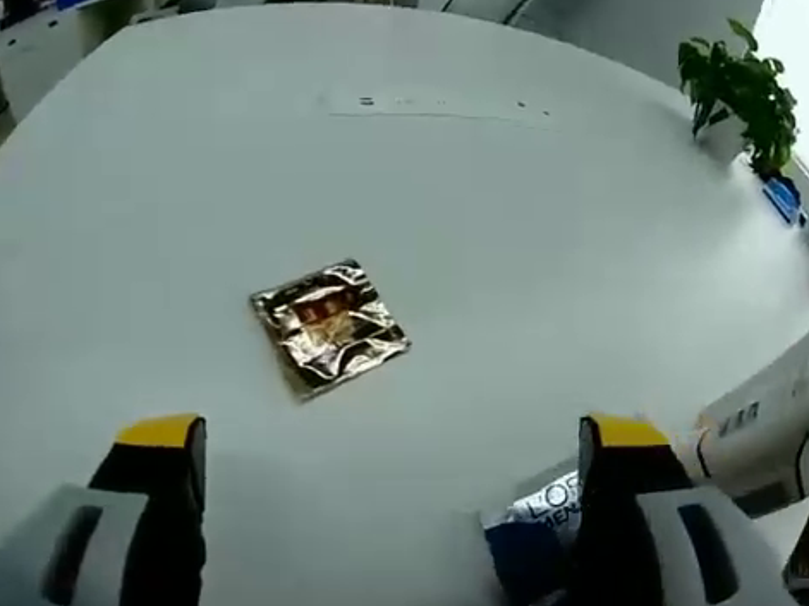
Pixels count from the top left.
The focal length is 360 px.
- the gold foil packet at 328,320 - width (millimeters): 59
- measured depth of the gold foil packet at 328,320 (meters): 0.180
